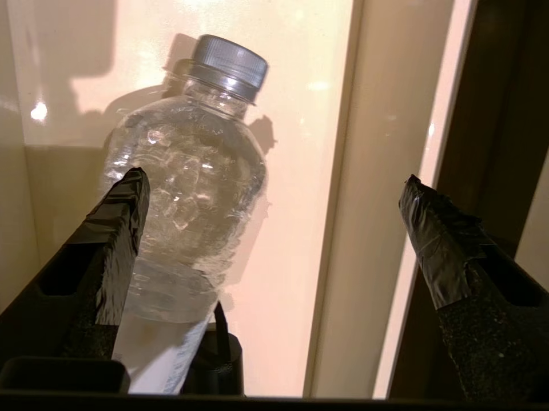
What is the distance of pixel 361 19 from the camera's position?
207 mm

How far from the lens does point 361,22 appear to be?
207 mm

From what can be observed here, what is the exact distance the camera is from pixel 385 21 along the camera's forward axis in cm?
19.2

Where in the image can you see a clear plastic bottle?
[190,189]

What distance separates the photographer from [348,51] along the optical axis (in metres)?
0.213
